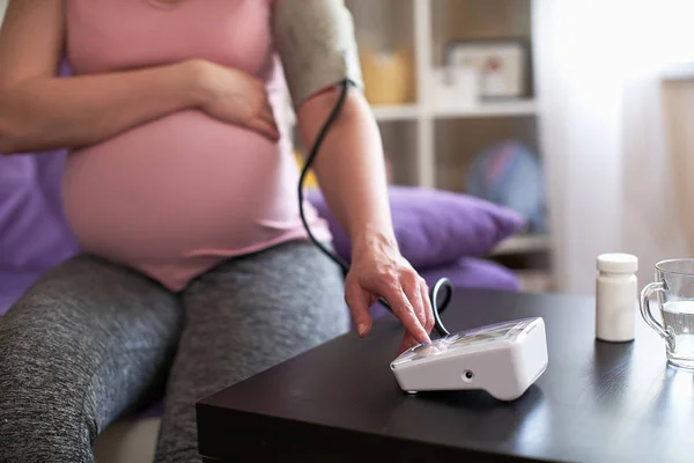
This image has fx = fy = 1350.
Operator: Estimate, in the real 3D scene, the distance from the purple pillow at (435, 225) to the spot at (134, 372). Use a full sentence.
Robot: Going straight from the purple pillow at (435, 225) to the spot at (134, 372) covers 0.76 m.
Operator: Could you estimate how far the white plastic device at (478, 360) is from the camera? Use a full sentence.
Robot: From where the picture was taken, the white plastic device at (478, 360) is about 1.26 m away.
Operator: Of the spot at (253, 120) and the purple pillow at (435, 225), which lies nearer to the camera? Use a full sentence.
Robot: Of the spot at (253, 120) and the purple pillow at (435, 225), the lower depth value goes to the spot at (253, 120).
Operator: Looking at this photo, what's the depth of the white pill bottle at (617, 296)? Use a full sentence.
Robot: Along the camera's viewing axis, the white pill bottle at (617, 296) is 1.43 m out.
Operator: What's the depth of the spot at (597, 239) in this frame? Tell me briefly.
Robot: The spot at (597, 239) sits 2.97 m from the camera.
